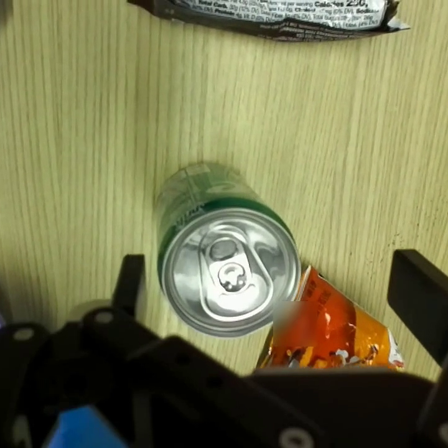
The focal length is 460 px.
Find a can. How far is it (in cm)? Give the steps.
Position in the image: (226, 259)
Opposite edges: (168, 300), (266, 205)
Size in the image = sqrt((266 - 168)**2 + (300 - 205)**2) = 136 px
Real size ~ 5.1 cm
Distance from the camera = focal length * real size / size in the image = 460 * 5.1 / 136 = 17.2 cm
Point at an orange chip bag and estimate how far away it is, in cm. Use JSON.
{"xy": [329, 335], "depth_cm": 27.1}
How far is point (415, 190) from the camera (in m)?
0.285
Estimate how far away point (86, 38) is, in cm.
24.4
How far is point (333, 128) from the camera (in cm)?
26.9
